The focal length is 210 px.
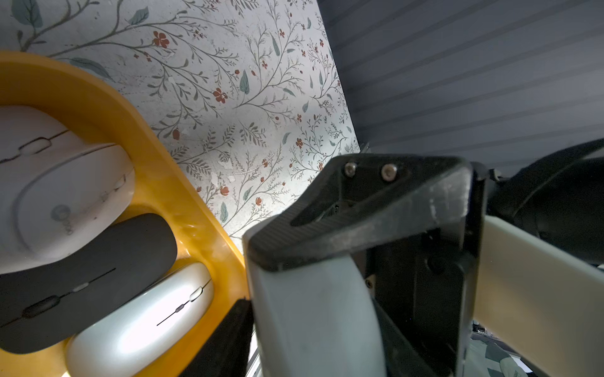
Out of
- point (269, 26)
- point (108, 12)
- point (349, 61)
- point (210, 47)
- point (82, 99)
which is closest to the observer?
point (82, 99)

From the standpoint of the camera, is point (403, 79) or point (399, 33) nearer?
point (399, 33)

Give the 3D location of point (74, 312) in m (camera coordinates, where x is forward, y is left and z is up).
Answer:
(0.145, 0.156, -0.080)

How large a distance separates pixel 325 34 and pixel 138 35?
0.410 metres

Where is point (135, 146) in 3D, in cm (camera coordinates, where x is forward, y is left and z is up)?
(16.5, 12.9, 3.1)

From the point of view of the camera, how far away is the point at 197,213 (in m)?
0.186

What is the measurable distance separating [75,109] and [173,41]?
4.98 inches

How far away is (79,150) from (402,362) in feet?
0.668

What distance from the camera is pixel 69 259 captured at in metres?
0.143

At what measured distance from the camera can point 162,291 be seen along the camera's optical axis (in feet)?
0.610

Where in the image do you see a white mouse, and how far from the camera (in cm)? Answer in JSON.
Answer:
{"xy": [58, 189], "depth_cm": 12.1}

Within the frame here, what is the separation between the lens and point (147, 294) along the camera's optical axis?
0.586 feet

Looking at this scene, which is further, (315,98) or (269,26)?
(315,98)

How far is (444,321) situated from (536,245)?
4.5 cm

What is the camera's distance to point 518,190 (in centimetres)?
12.5

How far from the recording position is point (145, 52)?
0.210 m

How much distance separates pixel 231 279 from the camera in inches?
8.85

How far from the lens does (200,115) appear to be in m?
0.249

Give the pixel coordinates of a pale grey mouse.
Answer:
[313, 310]
